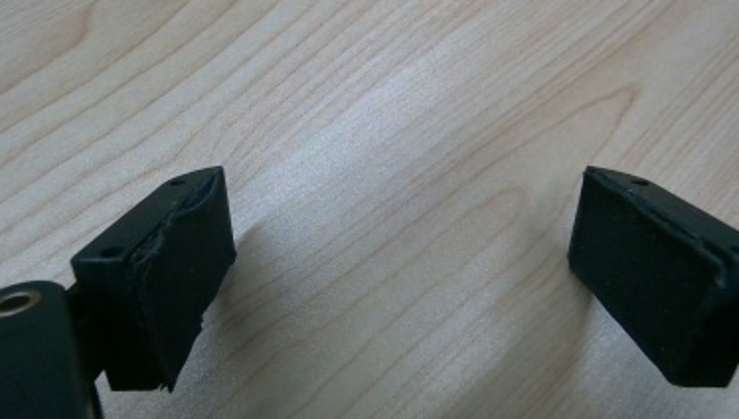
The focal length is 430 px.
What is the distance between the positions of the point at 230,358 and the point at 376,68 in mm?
85

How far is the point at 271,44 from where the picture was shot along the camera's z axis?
0.127 m

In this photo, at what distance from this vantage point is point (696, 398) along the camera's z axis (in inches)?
3.48

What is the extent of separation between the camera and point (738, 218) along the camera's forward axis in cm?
10.5

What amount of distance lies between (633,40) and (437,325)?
10.6cm

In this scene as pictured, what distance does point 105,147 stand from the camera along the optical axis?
113 millimetres

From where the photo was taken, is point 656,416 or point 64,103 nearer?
point 656,416

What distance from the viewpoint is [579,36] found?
12.8 centimetres

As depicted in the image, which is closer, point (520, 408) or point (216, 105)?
point (520, 408)

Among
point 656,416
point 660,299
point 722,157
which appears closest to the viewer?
point 660,299

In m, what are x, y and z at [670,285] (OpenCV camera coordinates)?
(0.045, 0.011, 0.064)

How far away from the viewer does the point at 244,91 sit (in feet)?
0.393

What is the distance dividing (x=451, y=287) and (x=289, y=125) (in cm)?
6.0

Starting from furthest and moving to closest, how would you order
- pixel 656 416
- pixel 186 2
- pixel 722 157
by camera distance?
pixel 186 2 > pixel 722 157 > pixel 656 416

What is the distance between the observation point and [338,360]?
0.093 meters

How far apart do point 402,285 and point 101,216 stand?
75mm

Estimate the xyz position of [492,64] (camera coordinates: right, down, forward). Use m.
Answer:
(0.036, -0.042, 0.124)

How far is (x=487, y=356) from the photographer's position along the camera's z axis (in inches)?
3.65

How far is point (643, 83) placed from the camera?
121 millimetres

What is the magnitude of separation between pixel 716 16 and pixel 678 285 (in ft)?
0.388

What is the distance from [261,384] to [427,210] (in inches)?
2.14

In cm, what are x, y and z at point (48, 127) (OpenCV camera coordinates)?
(-8.7, -2.2, 11.5)

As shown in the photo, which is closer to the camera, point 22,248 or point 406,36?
point 22,248
